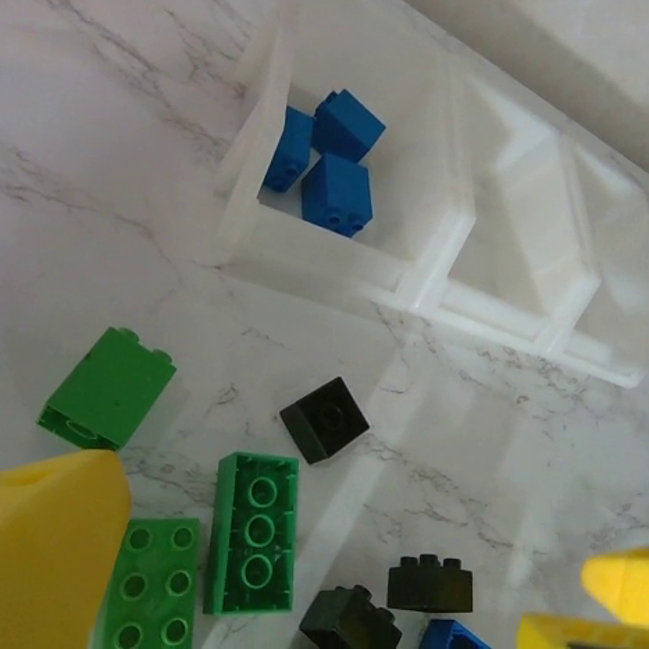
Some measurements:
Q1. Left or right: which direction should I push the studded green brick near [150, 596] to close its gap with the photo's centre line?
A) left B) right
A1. B

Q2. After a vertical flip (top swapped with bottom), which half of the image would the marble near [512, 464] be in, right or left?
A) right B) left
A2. A

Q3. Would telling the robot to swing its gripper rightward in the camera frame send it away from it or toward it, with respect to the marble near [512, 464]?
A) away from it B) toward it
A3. B

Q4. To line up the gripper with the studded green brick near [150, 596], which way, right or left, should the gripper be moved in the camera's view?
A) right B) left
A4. B

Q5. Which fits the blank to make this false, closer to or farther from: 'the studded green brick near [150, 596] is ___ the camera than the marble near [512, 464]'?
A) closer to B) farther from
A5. B

